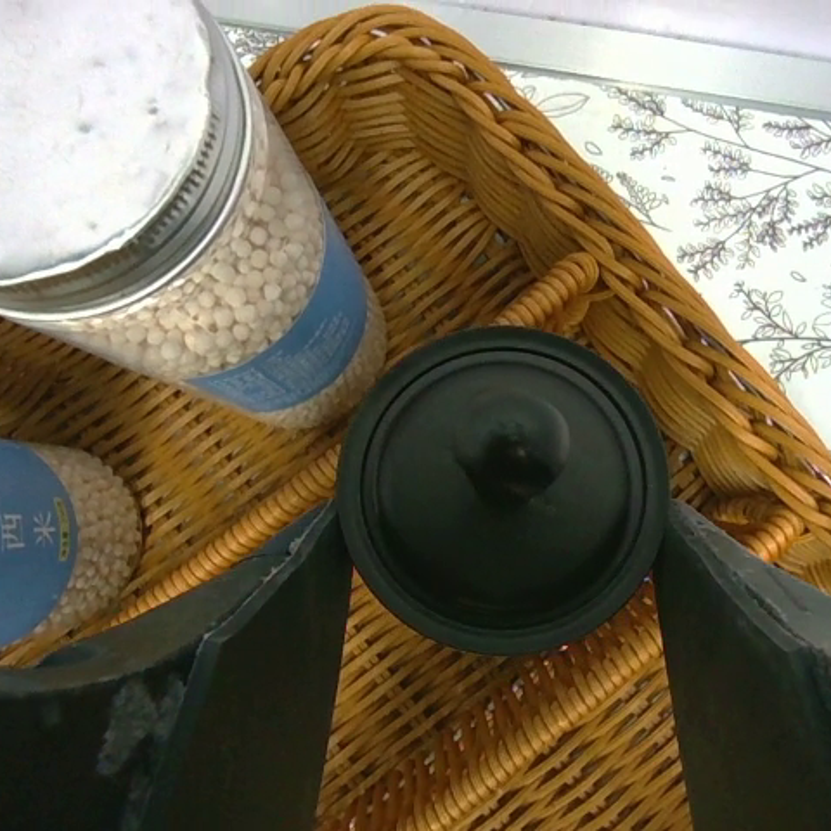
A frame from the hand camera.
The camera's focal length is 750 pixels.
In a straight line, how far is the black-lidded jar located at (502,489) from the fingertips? 2.6 centimeters
